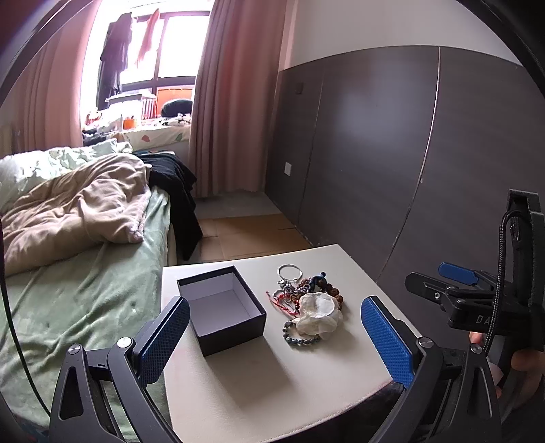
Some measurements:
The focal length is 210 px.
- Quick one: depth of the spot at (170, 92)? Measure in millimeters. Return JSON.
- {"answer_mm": 1753}
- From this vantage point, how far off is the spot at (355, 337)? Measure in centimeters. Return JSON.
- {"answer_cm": 31.5}
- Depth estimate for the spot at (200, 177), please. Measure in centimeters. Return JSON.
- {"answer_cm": 160.3}
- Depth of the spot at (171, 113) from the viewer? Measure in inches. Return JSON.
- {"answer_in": 57.4}
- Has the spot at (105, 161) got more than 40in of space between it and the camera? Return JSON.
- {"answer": false}
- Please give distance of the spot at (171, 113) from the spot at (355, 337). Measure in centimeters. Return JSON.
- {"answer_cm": 200.6}
